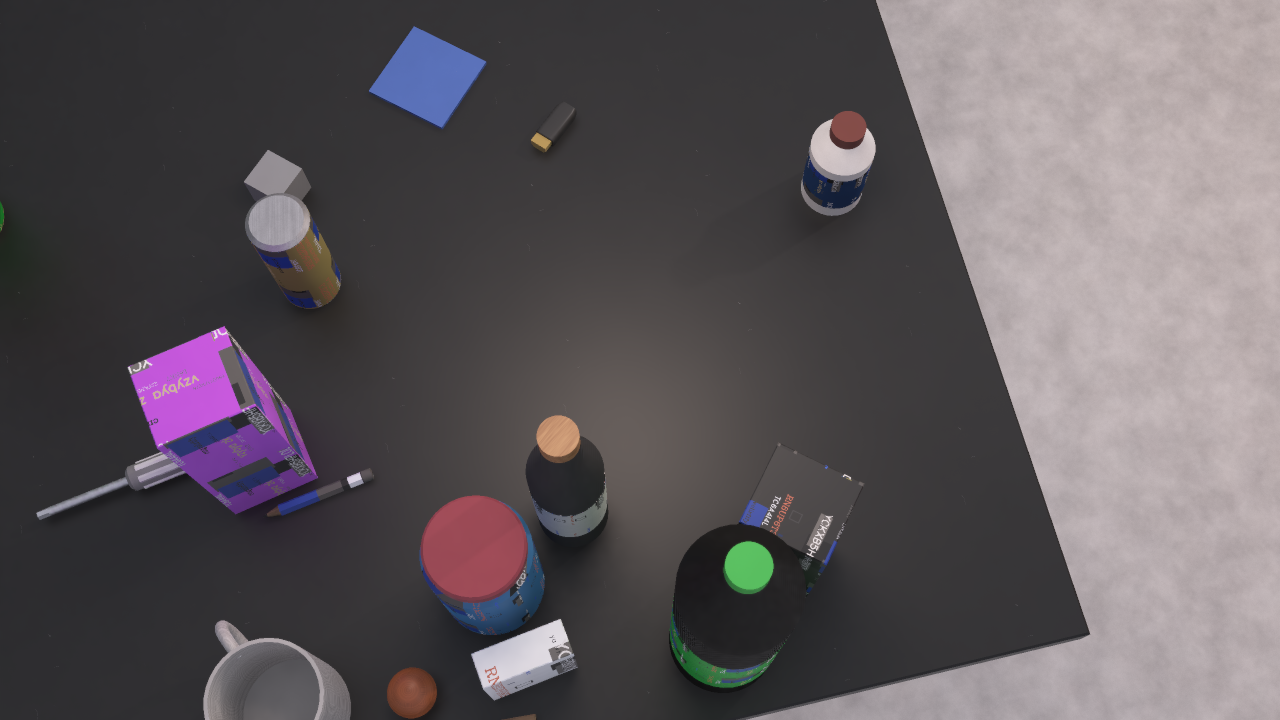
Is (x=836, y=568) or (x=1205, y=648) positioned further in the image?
(x=1205, y=648)

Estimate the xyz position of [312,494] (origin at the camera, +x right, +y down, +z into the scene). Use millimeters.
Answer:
(-279, 114, 1185)

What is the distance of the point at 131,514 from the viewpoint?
1189mm

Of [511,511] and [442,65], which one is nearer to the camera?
[511,511]

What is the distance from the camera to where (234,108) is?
1.321 m

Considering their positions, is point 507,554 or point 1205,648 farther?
point 1205,648

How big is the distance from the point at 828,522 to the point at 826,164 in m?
0.363

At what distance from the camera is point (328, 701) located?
1.053m

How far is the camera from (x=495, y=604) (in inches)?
40.52

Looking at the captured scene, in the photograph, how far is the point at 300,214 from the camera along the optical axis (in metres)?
1.136

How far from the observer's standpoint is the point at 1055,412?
6.956 feet

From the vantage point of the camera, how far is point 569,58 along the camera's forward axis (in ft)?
4.393

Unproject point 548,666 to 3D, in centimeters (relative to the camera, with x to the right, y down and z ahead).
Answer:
(-7.1, 23.8, 107.9)

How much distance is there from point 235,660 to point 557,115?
0.566 metres

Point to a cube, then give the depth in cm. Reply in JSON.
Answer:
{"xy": [276, 178], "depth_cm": 125.4}

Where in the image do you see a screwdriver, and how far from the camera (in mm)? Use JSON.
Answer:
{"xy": [133, 477], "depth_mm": 1177}

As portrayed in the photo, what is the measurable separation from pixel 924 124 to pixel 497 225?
1200 mm

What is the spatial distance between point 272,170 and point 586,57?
31.6cm

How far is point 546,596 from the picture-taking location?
1.166m
